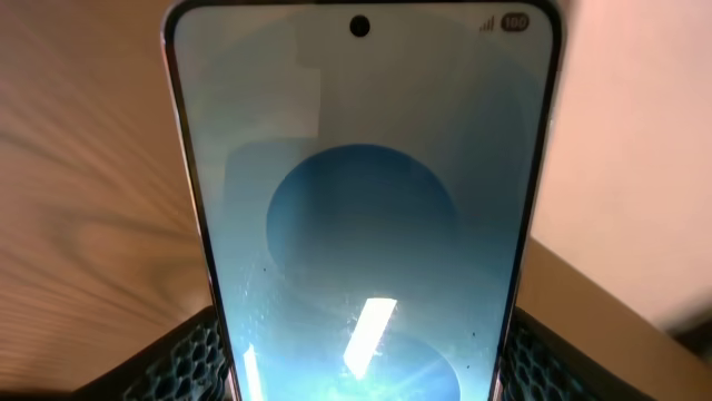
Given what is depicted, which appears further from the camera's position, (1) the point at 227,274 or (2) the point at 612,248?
(2) the point at 612,248

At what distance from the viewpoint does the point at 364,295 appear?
0.268ft

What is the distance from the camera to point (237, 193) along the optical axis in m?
0.074

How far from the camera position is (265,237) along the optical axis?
77 mm

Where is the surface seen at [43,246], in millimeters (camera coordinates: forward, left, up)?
(253, 223, -32)

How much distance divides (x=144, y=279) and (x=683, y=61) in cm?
63.6

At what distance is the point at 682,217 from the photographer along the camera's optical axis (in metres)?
0.588

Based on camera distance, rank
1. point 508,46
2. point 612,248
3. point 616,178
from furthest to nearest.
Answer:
1. point 612,248
2. point 616,178
3. point 508,46

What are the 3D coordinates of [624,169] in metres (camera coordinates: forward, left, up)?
(0.614, -0.455, 0.054)

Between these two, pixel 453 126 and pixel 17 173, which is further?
pixel 17 173

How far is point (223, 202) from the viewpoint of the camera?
0.075m

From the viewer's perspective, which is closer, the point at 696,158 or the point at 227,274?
the point at 227,274

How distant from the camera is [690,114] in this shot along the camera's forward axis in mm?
462

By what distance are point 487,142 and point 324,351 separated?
6.2 cm

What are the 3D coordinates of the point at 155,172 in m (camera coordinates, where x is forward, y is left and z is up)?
(0.269, 0.153, 0.022)

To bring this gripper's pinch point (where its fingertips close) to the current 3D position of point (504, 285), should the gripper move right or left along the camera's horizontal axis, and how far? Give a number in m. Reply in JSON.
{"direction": "right", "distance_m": 0.033}

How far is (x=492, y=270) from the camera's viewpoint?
78mm

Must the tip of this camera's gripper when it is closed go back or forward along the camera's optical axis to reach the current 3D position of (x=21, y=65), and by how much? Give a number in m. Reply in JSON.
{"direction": "forward", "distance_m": 0.092}

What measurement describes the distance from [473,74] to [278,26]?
35mm

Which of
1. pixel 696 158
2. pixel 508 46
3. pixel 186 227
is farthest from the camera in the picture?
pixel 696 158

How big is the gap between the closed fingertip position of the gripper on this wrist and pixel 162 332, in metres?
0.375

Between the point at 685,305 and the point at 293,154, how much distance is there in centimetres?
97.7

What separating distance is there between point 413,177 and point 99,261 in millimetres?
311

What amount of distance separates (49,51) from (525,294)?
1.046 m

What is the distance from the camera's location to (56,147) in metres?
0.220

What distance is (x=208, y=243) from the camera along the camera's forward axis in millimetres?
79

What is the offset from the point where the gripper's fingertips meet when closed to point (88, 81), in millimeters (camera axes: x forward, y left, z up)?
(114, 158, 103)
